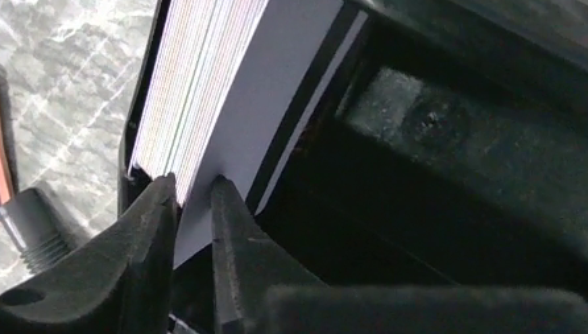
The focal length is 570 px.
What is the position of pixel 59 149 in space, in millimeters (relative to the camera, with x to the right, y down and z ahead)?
(-117, -8, 274)

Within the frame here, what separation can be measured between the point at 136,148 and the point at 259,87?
0.048m

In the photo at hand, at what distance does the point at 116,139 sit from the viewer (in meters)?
0.252

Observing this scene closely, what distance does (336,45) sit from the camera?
5.18 inches

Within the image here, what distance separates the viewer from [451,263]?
190mm

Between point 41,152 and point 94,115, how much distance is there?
52mm

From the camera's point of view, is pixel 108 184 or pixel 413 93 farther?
pixel 108 184

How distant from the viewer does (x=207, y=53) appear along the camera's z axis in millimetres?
132

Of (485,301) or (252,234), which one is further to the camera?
(252,234)

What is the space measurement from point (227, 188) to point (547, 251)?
0.324 feet

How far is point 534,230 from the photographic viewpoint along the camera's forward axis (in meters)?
0.176

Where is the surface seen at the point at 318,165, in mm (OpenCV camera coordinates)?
(7, -1, 195)

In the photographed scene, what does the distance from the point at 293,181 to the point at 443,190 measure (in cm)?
4.8

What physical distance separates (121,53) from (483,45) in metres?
0.174

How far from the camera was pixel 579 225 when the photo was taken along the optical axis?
17.0 cm

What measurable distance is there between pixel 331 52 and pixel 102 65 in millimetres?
138

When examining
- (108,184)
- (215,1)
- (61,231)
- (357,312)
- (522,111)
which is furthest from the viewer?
(61,231)

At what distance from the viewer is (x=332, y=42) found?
0.130 metres

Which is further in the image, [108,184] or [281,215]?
[108,184]

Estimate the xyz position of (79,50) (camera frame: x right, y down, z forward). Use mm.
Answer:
(-93, -50, 236)

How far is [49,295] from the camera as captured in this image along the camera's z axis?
0.072 metres

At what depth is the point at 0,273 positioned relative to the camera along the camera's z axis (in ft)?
1.181

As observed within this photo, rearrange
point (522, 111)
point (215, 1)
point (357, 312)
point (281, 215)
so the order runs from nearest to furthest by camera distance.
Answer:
1. point (357, 312)
2. point (215, 1)
3. point (522, 111)
4. point (281, 215)
